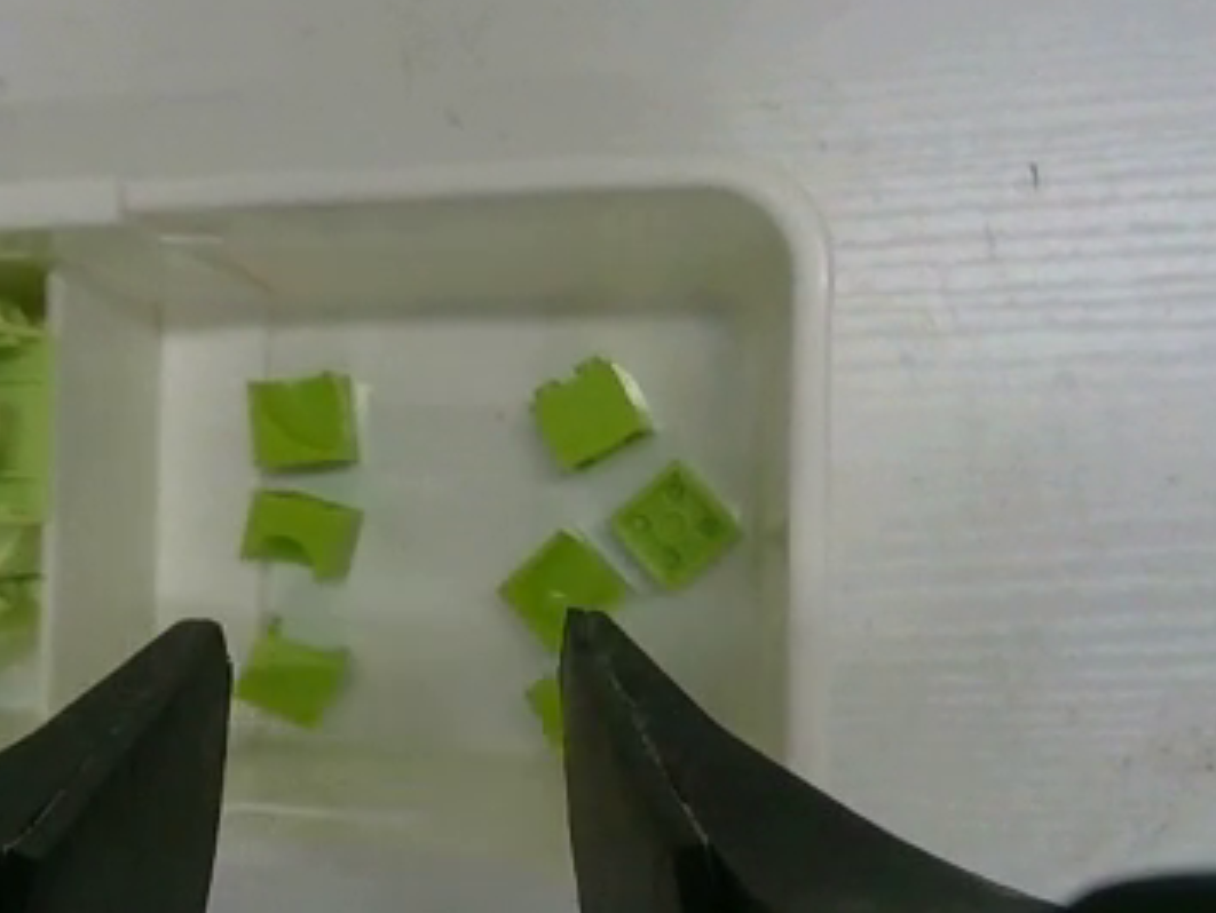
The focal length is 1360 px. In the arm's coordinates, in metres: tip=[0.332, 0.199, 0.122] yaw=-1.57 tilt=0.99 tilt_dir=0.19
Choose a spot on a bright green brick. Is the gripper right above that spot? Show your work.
Bright green brick: at (674, 526)
Spot straight below the gripper: (563, 622)
Offset right in the picture ≈ 0.021 m
Offset up in the picture ≈ 0.016 m
Picture right, in the arm's axes = (cos(yaw), sin(yaw)) = (cos(-1.57), sin(-1.57)) = (0.001, -1.000)
Picture up, in the arm's axes = (-sin(yaw), cos(yaw)) = (1.000, 0.001)
Move = offset right × picture right + offset up × picture up = 0.021 × (0.001, -1.000) + 0.016 × (1.000, 0.001) = (0.016, -0.021) m
Goal = tip + move = (0.332, 0.199) + (0.016, -0.021) = (0.348, 0.178) m
Distance to move = √(0.016² + (-0.021)²) = 0.026 m
Lined up (within 0.02 m)? 0.026 ≥ 0.02, so no
